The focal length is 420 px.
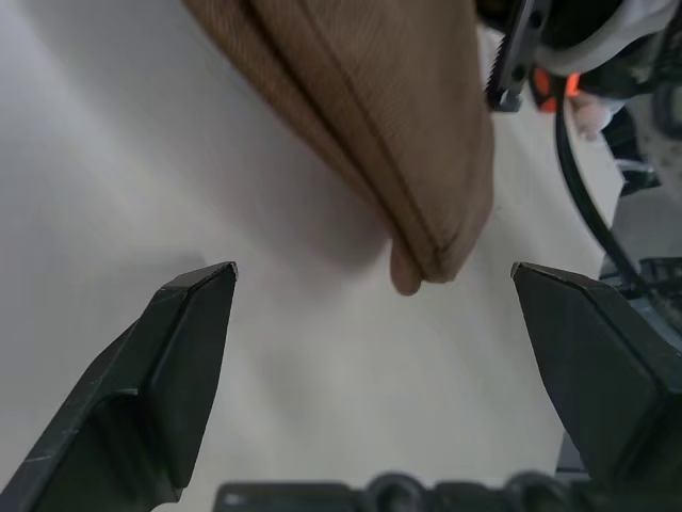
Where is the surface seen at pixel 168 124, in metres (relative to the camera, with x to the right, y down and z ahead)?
(-0.053, -0.041, 0.129)

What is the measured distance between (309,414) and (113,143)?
100mm

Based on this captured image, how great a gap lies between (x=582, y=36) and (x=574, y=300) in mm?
131

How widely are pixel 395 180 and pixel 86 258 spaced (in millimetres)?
83

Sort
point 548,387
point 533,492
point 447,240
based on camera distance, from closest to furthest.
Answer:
1. point 533,492
2. point 548,387
3. point 447,240

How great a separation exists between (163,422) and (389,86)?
0.282 feet

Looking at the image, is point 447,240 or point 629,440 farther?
point 447,240

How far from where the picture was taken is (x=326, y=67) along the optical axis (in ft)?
0.306

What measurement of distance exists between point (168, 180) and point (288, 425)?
82mm

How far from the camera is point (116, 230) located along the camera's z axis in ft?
0.370

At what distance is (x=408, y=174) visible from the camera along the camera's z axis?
0.116 m

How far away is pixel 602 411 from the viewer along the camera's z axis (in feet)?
0.226

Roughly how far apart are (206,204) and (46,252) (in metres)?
0.045

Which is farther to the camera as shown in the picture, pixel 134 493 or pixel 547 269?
pixel 547 269

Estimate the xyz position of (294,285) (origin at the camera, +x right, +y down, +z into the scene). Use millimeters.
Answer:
(-16, 10, 145)

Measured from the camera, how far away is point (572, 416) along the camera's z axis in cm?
7.6

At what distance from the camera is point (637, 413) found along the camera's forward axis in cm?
6.2

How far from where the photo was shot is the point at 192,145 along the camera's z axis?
132 mm

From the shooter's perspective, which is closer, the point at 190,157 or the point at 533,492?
the point at 533,492

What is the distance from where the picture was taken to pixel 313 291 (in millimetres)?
151

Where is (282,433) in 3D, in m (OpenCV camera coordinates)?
(-0.017, 0.052, 0.124)

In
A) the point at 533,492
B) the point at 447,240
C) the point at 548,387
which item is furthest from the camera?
the point at 447,240

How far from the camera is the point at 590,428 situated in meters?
0.071
